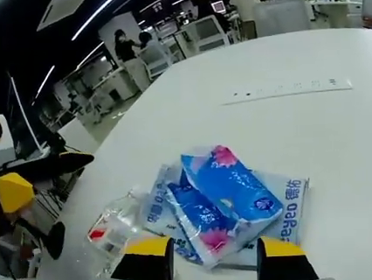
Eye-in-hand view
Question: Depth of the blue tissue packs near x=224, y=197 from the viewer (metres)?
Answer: 0.197 m

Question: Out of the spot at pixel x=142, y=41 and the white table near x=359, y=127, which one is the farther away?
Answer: the spot at pixel x=142, y=41

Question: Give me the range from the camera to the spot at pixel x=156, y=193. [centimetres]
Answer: 26.2 cm

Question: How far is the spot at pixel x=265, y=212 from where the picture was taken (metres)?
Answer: 0.164 m

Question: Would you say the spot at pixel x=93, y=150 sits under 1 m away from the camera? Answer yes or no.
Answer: no

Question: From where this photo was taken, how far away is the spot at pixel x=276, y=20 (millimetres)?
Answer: 1102 mm

